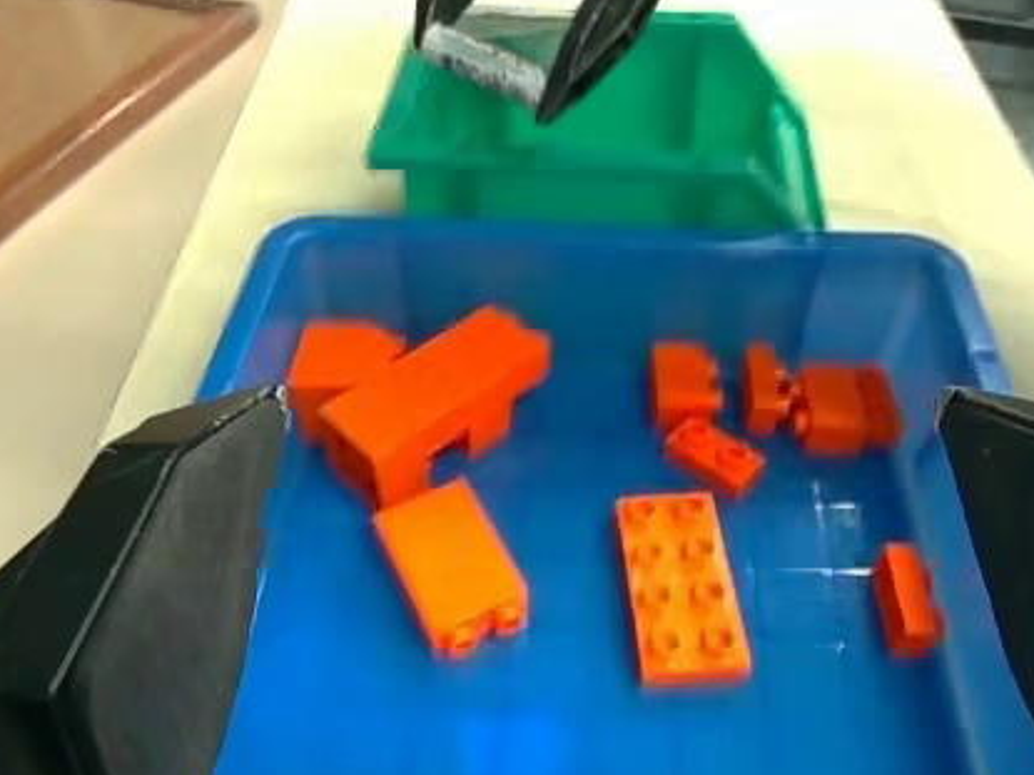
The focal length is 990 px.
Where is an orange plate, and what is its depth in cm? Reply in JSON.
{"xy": [676, 561], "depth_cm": 28.0}
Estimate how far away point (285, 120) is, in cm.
46.2
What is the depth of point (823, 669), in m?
0.266
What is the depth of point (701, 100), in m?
0.416
